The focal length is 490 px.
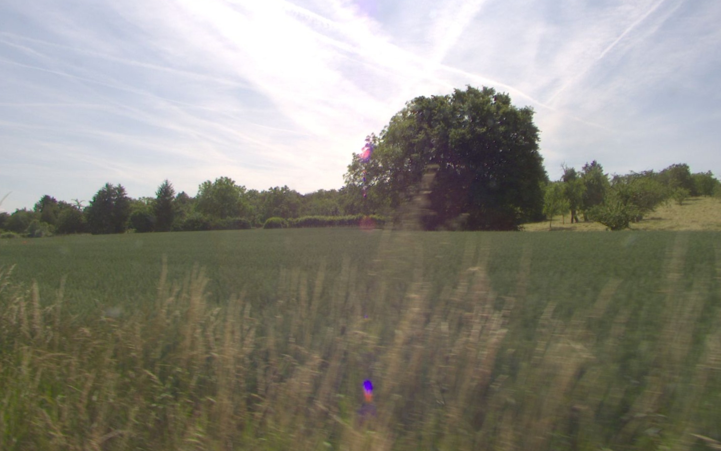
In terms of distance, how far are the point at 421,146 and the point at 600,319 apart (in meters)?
40.7

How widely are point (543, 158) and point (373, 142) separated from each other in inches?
668

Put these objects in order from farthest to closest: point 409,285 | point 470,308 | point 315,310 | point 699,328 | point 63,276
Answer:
point 63,276 → point 409,285 → point 315,310 → point 470,308 → point 699,328

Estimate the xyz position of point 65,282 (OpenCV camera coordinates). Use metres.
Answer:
(-4.37, 0.81, 7.25)

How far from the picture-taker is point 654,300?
4185 mm

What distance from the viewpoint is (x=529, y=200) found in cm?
4213

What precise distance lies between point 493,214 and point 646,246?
3380 cm

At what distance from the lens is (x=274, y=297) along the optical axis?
5.43 m

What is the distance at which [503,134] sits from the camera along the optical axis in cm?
4122

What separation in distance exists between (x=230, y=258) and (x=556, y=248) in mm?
7426

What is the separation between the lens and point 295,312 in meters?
4.39

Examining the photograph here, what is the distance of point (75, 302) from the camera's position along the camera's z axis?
4.85m

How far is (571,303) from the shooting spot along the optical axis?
4027 millimetres

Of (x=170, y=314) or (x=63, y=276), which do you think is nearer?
(x=170, y=314)

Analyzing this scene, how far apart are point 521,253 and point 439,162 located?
35.3m

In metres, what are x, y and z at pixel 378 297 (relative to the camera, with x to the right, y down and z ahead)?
(0.18, 0.67, 4.77)

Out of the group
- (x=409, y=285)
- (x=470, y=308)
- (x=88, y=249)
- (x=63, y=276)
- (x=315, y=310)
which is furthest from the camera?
(x=88, y=249)

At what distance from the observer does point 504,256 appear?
9577 millimetres

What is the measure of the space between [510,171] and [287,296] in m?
36.8

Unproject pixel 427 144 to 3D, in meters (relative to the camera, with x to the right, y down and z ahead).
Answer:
(5.97, -6.97, 43.80)

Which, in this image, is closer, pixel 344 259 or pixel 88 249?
pixel 344 259

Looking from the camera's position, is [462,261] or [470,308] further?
[462,261]

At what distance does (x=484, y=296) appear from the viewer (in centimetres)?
467
